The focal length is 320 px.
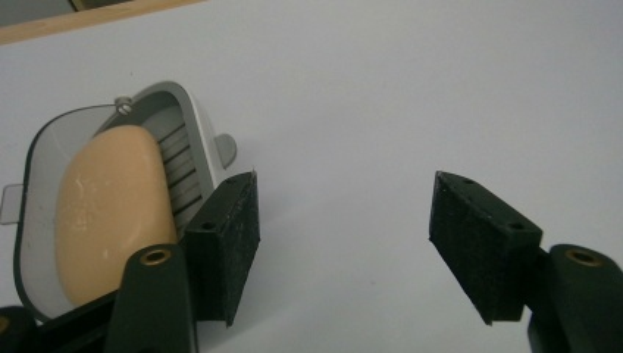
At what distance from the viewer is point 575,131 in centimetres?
24.3

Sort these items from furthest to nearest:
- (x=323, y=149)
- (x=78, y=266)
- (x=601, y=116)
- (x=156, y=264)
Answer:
1. (x=601, y=116)
2. (x=323, y=149)
3. (x=78, y=266)
4. (x=156, y=264)

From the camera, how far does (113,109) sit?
0.611 ft

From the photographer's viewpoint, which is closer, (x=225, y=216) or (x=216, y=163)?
(x=225, y=216)

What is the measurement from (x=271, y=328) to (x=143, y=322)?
124 millimetres

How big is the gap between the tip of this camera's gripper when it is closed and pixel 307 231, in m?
0.09

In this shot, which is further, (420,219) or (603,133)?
(603,133)

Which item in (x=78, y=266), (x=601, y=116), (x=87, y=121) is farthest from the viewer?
(x=601, y=116)

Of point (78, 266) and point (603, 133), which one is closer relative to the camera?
point (78, 266)

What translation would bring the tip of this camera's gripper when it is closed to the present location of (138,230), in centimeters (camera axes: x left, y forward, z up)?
(7.9, 1.5, -1.4)

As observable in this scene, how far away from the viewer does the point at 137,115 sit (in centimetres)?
18.9

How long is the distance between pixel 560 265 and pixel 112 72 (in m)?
0.32

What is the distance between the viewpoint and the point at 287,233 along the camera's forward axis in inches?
7.58

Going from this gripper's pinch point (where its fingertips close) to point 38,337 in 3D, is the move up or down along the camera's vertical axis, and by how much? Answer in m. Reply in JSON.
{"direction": "down", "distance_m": 0.022}

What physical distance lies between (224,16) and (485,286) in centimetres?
33.6

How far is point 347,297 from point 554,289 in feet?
0.41

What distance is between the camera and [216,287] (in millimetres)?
71

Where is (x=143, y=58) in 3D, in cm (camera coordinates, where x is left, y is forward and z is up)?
(15.0, 28.1, 10.5)

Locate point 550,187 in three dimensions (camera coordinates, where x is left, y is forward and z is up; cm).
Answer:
(-16.2, 21.5, -0.7)

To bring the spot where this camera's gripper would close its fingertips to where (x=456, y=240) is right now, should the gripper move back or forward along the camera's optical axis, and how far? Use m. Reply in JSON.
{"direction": "back", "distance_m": 0.026}

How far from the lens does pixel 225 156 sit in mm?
157

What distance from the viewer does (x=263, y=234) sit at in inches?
7.55

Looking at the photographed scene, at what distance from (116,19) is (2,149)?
16.8 cm

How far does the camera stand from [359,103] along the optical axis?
10.07 inches

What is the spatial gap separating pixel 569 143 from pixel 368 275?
189 mm

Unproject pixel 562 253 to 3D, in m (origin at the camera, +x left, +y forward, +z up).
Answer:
(-0.052, 0.066, -0.016)

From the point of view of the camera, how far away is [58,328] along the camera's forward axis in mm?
61
